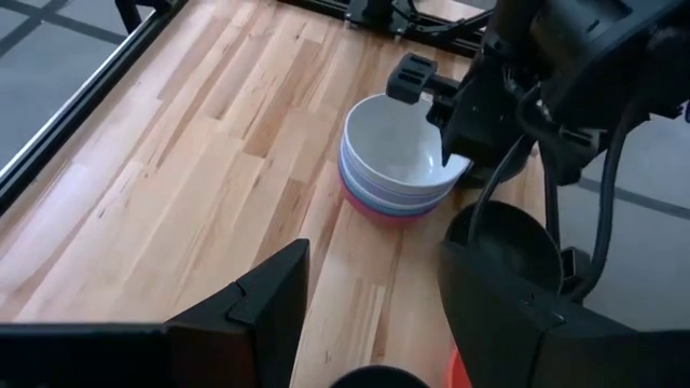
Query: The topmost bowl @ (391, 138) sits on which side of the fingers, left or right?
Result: right
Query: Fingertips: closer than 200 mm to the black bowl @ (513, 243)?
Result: No.
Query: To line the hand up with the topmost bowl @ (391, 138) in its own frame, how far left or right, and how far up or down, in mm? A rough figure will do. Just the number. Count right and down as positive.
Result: 51, 35
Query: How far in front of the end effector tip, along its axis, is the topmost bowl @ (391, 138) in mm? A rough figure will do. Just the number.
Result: 394
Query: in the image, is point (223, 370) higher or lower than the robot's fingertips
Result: Lower.
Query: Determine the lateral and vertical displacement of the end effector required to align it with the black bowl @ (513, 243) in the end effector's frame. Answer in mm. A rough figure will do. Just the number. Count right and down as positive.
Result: 217, 166
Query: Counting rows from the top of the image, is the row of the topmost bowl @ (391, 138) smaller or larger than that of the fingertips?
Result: Smaller.
